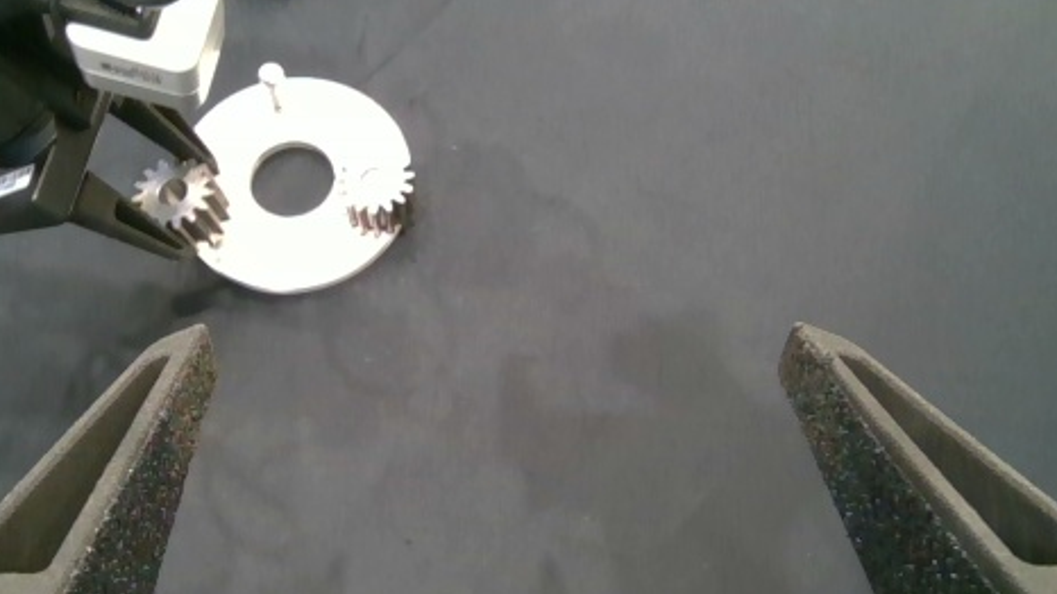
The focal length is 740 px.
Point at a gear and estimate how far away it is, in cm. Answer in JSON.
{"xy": [180, 198], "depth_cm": 38.9}
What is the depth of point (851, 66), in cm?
44.6
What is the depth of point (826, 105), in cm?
43.8
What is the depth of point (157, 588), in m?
0.37
